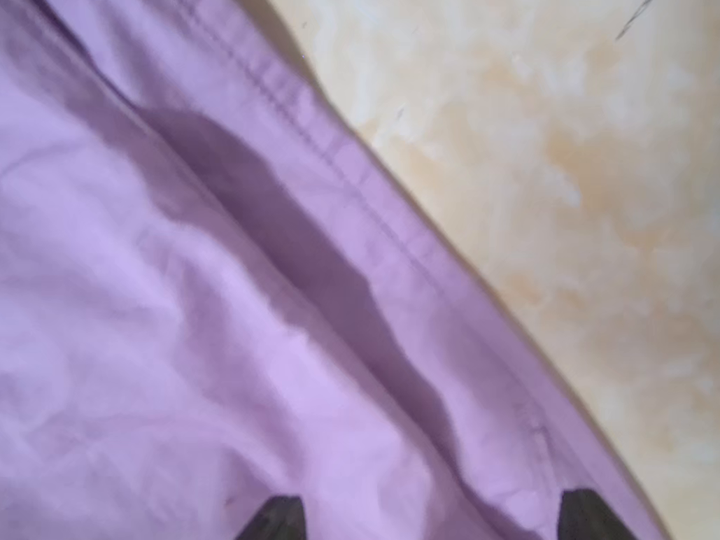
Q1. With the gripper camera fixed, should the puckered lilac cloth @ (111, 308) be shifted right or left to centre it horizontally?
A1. right

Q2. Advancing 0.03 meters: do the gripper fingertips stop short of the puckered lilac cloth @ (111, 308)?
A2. yes

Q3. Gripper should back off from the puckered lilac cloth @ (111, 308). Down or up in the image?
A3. down

